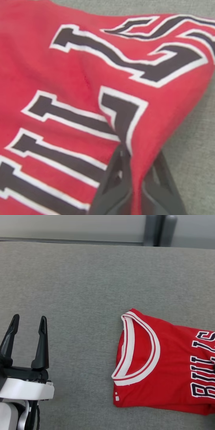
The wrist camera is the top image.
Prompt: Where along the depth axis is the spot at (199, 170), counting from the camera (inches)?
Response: 4.5 in

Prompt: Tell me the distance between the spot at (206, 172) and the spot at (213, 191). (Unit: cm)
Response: 0.9 cm

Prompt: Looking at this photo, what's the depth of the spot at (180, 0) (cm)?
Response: 19.0 cm

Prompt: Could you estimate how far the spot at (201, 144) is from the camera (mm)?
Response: 122 mm

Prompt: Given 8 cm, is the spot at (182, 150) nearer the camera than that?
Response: no

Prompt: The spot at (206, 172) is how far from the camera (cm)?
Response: 11.4 cm

